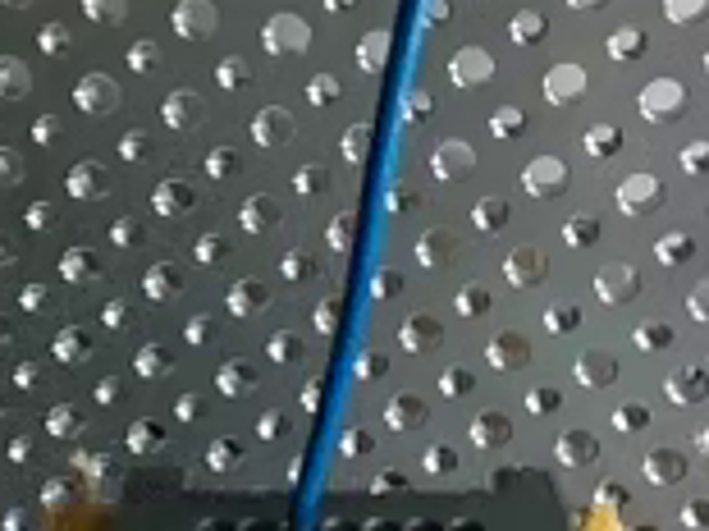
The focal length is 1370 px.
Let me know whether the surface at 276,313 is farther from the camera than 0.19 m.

Yes

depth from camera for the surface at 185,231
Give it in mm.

Looks like 312 mm.

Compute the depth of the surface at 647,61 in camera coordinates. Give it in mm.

The depth is 289 mm.

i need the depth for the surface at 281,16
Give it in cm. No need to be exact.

It's about 30 cm away.

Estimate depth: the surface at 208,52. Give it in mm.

300 mm.

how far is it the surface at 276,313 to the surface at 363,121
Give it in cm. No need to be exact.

roughly 5 cm

